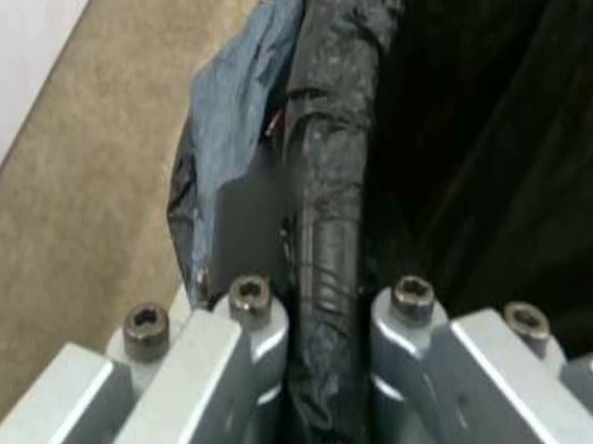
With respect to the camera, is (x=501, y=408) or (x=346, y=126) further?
(x=346, y=126)

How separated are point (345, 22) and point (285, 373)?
57mm

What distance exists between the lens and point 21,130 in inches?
20.10

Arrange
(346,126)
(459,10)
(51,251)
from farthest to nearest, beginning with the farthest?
(51,251)
(459,10)
(346,126)

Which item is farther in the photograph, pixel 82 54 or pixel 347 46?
pixel 82 54

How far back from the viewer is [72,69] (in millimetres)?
563

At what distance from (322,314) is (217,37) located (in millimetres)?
593

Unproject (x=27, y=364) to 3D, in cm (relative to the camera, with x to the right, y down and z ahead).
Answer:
(-23.0, 9.1, 43.0)

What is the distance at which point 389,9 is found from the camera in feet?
0.385

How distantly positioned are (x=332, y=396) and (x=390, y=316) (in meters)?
0.015

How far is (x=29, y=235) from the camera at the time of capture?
471 mm

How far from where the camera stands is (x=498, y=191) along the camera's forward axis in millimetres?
208

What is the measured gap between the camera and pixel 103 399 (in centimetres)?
8.1

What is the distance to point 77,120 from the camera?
53.3cm

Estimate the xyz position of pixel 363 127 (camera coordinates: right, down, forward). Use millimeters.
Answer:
(14, -15, 110)

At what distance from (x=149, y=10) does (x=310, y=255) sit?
59.9cm

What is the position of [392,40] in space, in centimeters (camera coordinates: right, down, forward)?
(2.2, -3.1, 12.0)

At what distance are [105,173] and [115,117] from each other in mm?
59

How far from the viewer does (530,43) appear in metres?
0.176

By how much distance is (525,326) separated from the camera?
0.096 m

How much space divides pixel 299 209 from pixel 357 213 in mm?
12

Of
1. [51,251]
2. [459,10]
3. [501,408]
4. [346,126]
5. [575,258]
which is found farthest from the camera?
[51,251]

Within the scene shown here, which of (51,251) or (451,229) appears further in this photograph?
(51,251)
